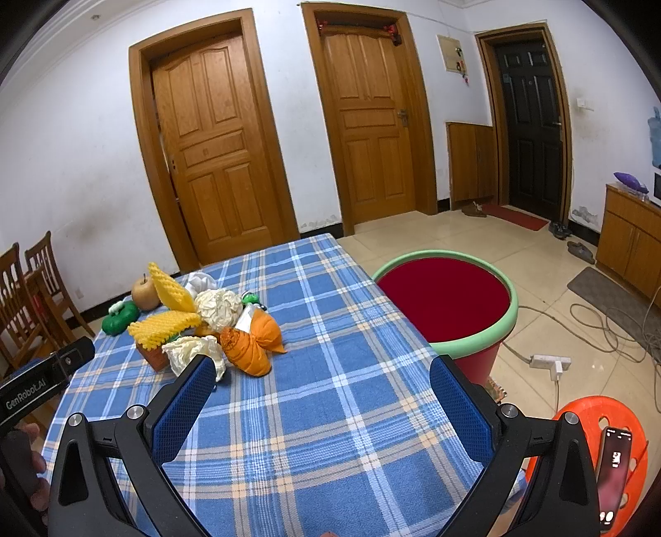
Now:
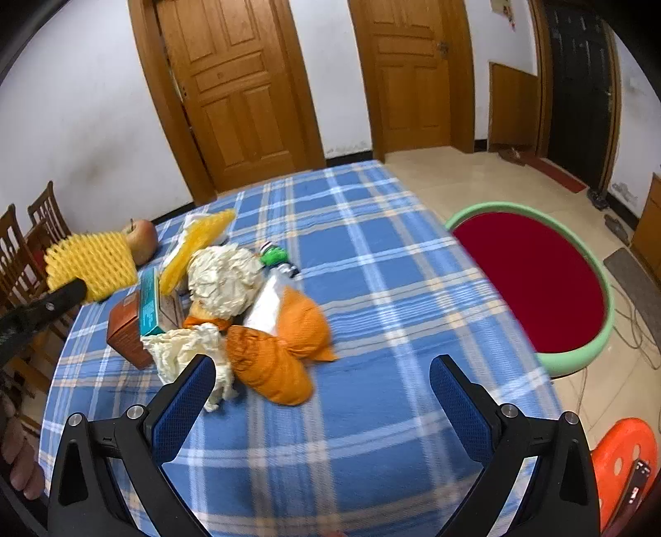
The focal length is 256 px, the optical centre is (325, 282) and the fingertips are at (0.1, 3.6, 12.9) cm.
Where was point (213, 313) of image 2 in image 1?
[213, 327]
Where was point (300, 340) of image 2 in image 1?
[262, 335]
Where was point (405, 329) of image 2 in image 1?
[329, 334]
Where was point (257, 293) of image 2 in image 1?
[239, 316]
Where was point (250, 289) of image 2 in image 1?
[234, 313]
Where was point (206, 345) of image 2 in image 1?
[209, 349]
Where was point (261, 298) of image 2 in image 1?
[241, 318]
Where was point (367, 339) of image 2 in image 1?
[305, 341]
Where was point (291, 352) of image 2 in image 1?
[257, 342]
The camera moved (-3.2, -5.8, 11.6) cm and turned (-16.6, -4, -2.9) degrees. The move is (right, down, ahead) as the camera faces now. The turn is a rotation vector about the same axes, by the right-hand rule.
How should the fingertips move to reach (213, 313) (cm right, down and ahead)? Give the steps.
Match in image 1: (213, 327)
Lens distortion: small
Without the rotation = (213, 327) rotated by (16.6, 4, 2.9) degrees = (234, 247)
Parallax in y = 247 - 313 = -66 px
Pixels from centre = 247 - 282 = -35 px
Depth = (focal length × move down - pixels from centre × move ahead) / parallax = (256 × (-5.8) - (-35) × 11.6) / (-66) = (-1484.8 - (-406)) / (-66) = -1078.8 / (-66) = 16.3 cm
Right of the camera ≈ -7.6 cm
Down from the camera ≈ 2.1 cm
From the fingertips = (right, down, depth) - fingertips = (-7.6, 2.1, 16.3) - (0.1, 3.6, 12.9) = (-7.7, -1.5, 3.4) cm
Between the fingers? no
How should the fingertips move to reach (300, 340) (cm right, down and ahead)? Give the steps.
Match in image 1: (262, 335)
Lens distortion: small
Without the rotation = (262, 335) rotated by (16.6, 4, 2.9) degrees = (281, 257)
Parallax in y = 257 - 340 = -83 px
Pixels from centre = 257 - 282 = -25 px
Depth = (focal length × move down - pixels from centre × move ahead) / parallax = (256 × (-5.8) - (-25) × 11.6) / (-83) = (-1484.8 - (-290)) / (-83) = -1194.8 / (-83) = 14.4 cm
Right of the camera = (x - centre x) × depth / focal length = (300 - 325) × 14.4 / 256 = -1.4 cm
Down from the camera = (y - centre y) × depth / focal length = (340 - 282) × 14.4 / 256 = 3.3 cm
From the fingertips = (right, down, depth) - fingertips = (-1.4, 3.3, 14.4) - (0.1, 3.6, 12.9) = (-1.5, -0.3, 1.5) cm
Between the fingers? maybe
